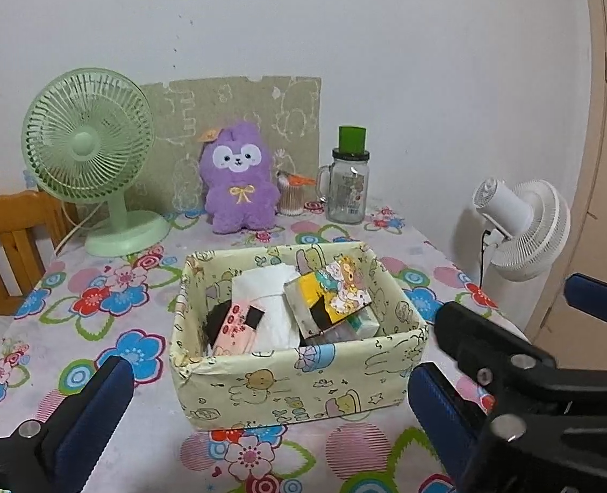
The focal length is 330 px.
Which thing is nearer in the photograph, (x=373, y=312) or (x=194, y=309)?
(x=194, y=309)

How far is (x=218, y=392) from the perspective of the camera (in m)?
0.214

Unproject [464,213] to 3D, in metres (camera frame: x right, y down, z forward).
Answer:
(0.481, -0.101, 0.904)

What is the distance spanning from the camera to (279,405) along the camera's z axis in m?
0.240

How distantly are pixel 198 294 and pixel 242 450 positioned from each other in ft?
0.522

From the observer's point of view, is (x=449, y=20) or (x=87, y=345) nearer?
(x=87, y=345)

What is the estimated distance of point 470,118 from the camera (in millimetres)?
771

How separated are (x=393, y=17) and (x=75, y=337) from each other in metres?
0.858

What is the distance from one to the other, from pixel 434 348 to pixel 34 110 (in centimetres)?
62.4

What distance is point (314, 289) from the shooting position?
0.869 ft

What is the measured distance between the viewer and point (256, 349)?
27.4 centimetres

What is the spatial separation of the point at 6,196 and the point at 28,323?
413 mm

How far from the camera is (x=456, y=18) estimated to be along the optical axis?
2.074 feet

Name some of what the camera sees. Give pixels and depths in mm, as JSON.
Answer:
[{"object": "pale yellow fabric box", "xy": [293, 384], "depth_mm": 228}, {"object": "purple plush", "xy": [239, 185], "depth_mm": 581}, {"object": "white fan", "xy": [529, 228], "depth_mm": 703}, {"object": "green lid", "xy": [351, 139], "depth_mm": 586}, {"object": "white tissue pack", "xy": [266, 298], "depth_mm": 294}, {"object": "green desk fan", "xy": [88, 148], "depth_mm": 381}]

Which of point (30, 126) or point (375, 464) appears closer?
point (375, 464)

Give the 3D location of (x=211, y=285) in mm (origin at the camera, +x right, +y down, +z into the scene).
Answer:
(-99, 42, 344)

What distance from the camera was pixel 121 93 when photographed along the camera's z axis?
0.383 metres

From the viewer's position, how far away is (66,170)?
1.266 ft
